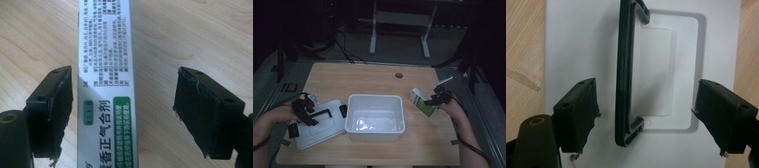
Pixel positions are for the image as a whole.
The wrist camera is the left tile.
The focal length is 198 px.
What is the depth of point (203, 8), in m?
0.195
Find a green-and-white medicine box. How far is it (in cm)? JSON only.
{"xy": [105, 76], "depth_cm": 9.2}
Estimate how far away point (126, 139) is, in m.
0.087
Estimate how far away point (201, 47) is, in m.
0.187
